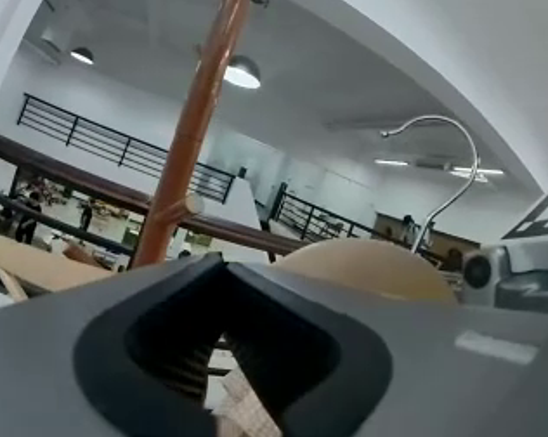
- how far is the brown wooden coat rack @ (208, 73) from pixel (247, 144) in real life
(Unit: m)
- Approx. 6.61 m
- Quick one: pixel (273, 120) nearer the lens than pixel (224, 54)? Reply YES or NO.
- NO
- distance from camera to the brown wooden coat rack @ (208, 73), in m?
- Approx. 0.24 m
